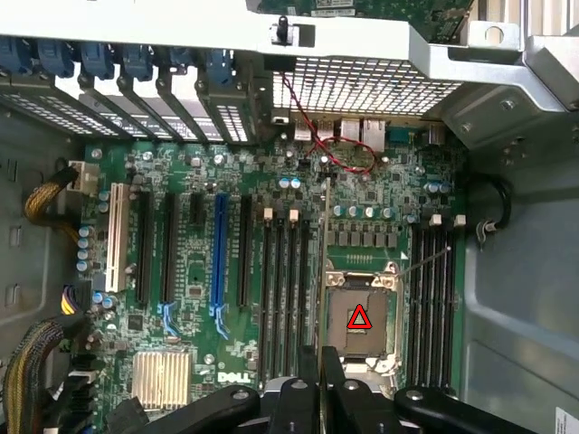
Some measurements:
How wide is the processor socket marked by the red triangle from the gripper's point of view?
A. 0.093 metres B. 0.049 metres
B
